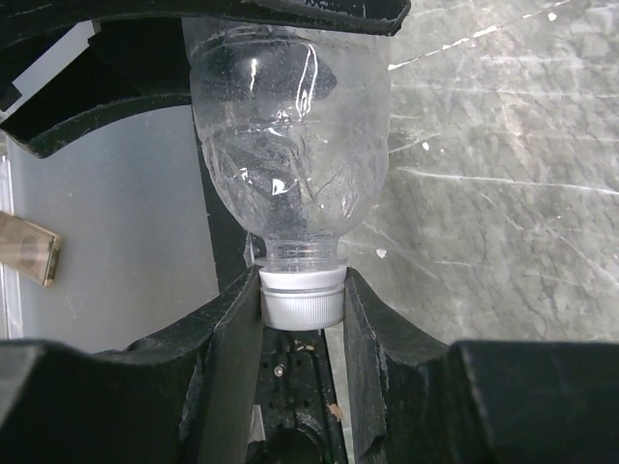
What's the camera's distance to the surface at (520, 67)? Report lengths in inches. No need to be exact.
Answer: Somewhere near 13in.
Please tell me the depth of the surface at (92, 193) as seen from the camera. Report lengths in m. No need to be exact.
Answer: I'd estimate 0.53m.
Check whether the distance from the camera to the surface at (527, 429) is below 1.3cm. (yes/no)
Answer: no
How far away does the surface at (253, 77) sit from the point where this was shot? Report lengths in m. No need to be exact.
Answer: 0.11m.
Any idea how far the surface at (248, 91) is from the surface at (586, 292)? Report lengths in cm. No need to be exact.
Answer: It's about 31cm.
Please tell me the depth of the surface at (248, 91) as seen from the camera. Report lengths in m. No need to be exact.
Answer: I'd estimate 0.11m.
